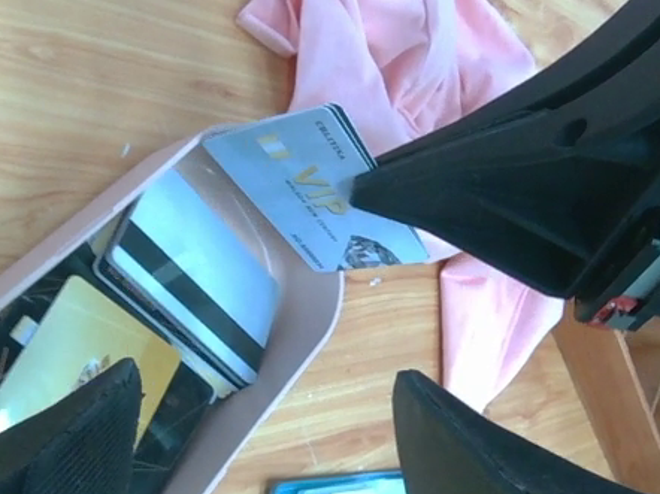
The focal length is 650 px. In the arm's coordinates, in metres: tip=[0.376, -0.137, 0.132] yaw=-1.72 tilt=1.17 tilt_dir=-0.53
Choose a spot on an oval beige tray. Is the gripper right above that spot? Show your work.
Oval beige tray: pixel (309, 305)
Spot straight below the gripper: (55, 378)
Error right in the picture: about 0.103 m
Error up in the picture: about 0.037 m
Picture right, in the arm's axes = (cos(yaw), sin(yaw)) = (cos(-1.72), sin(-1.72)) = (-0.149, -0.989)
Picture up, in the arm's axes = (-sin(yaw), cos(yaw)) = (0.989, -0.149)
Move = error right * picture right + error up * picture up = 0.103 * (-0.149, -0.989) + 0.037 * (0.989, -0.149) = (0.021, -0.107) m
Goal = tip + move = (0.376, -0.137) + (0.021, -0.107) = (0.397, -0.244) m
Length of the move = sqrt(0.021^2 + (-0.107)^2) = 0.109 m
Lined up (within 0.02 m)? 0.109 >= 0.02, so no
